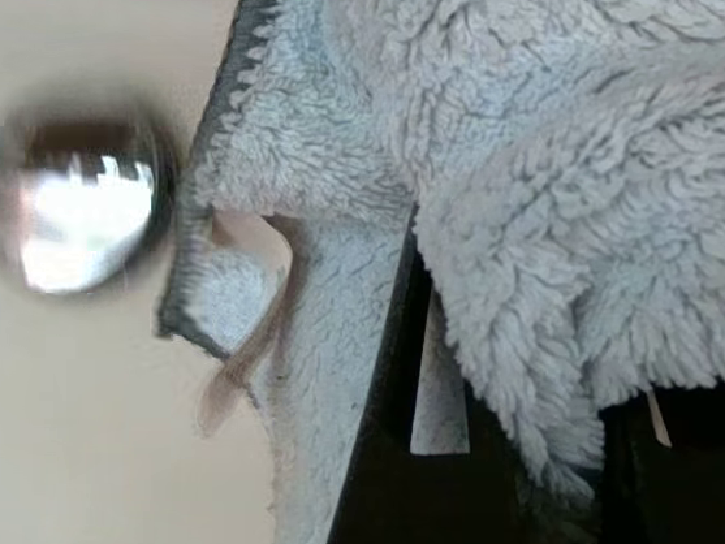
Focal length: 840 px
The distance from the camera to the point at (52,204) is 11 inches.
Measured from the camera, the point at (29,33) sits behind the point at (251,505) by 2 inches.
The point at (55,186) lies at roughly 11 inches from the camera.
The point at (16,48) sits 12 inches from the camera.
